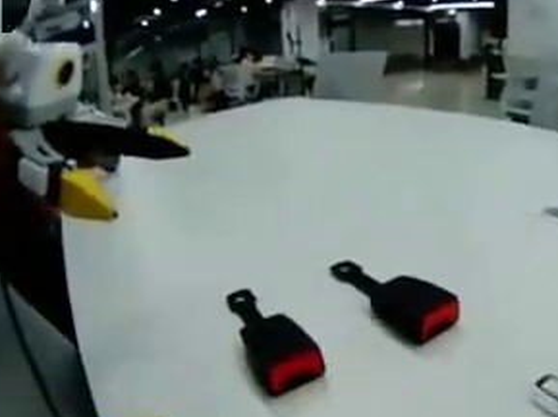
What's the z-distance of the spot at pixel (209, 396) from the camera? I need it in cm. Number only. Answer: 29.7
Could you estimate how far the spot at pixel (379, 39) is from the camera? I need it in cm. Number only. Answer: 603.2
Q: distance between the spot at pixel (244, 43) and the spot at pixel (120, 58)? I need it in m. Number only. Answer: 2.077
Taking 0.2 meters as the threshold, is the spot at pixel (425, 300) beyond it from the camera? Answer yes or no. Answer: Yes
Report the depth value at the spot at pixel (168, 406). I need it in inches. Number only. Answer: 11.5
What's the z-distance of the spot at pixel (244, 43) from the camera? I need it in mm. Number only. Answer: 6397
